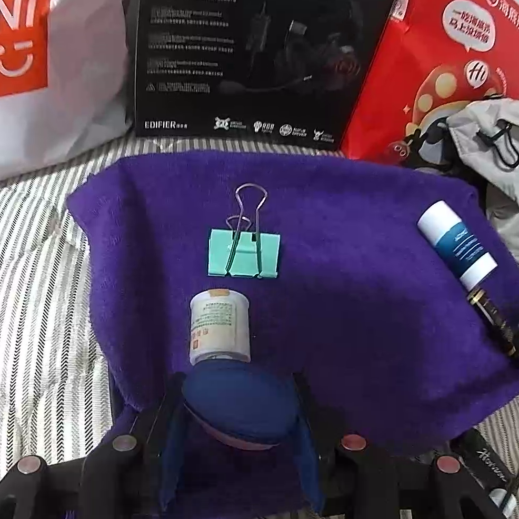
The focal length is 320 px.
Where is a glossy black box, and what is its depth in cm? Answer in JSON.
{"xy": [259, 34], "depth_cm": 19.9}
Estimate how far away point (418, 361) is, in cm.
18.3
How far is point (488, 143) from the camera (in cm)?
21.2
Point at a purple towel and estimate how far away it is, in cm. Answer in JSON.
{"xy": [348, 313], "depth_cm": 19.3}
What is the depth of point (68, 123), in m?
0.201
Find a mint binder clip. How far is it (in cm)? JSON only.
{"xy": [243, 252], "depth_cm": 18.9}
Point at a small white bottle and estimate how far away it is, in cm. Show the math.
Position in the image: (220, 326)
Opposite edges: (190, 327), (249, 327)
Size in pixels = 249 - 190 = 59 px
Physical size ~ 2.7 cm
Distance from the camera = focal length * physical size / size in pixels = 320 * 2.7 / 59 = 14.6 cm
